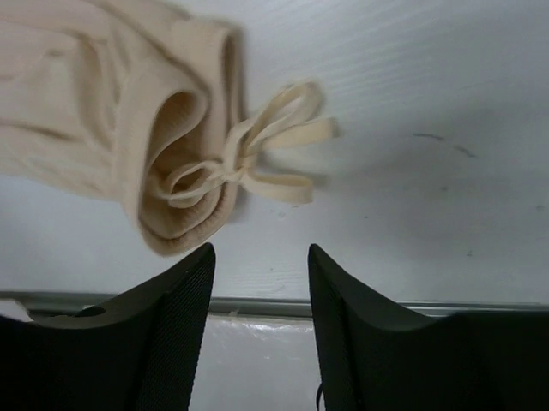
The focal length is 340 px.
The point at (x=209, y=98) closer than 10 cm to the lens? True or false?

false

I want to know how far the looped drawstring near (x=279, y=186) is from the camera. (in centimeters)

21.1

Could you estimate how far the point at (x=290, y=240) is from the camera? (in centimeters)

27.3

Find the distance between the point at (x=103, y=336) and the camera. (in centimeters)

5.9

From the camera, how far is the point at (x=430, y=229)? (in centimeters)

22.2

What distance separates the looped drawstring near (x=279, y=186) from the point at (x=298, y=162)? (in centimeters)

2.2

